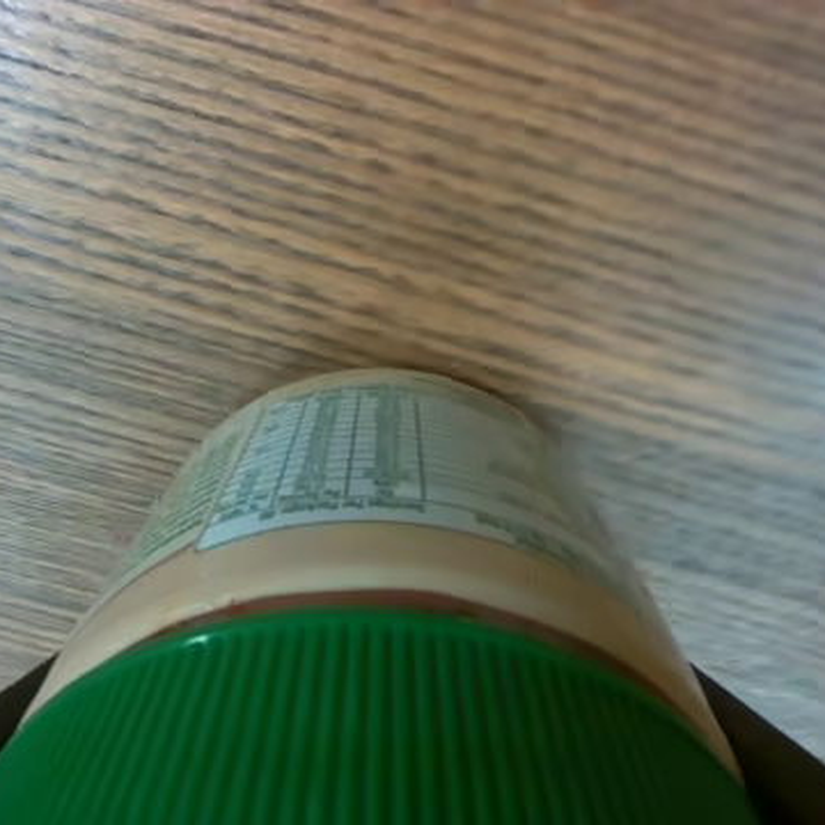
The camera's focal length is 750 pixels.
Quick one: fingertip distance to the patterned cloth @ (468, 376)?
I can't tell, because I don't see any patterned cloth.
